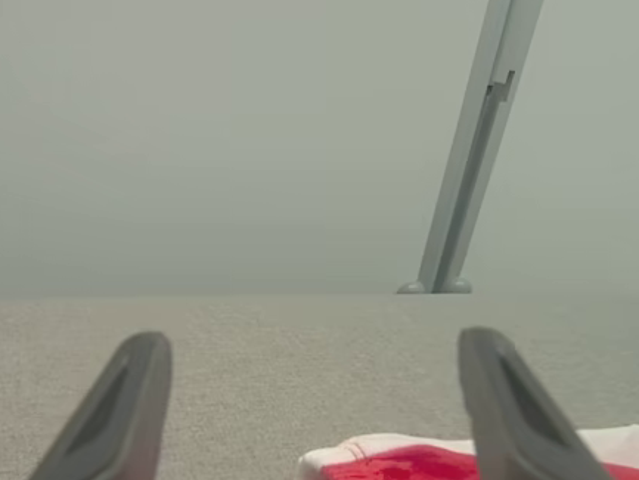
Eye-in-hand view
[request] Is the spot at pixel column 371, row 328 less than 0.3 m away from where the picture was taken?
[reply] No.
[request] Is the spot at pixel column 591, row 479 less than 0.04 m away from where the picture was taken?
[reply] No.
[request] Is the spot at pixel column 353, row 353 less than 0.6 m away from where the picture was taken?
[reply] Yes.
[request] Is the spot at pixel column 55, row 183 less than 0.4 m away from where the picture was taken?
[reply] No.
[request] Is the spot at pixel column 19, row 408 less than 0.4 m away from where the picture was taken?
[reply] Yes.
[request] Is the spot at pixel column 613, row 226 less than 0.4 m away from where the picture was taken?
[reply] No.
